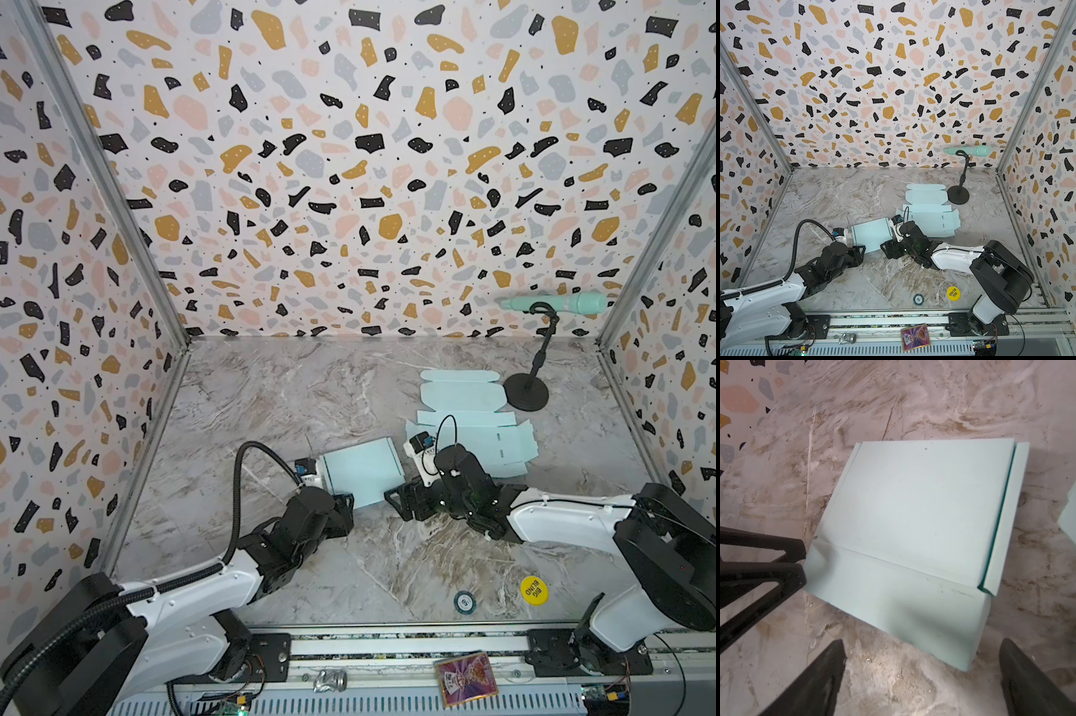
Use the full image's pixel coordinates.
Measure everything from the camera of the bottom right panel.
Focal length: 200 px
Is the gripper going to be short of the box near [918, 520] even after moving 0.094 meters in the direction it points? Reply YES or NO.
NO
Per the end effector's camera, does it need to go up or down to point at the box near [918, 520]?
up
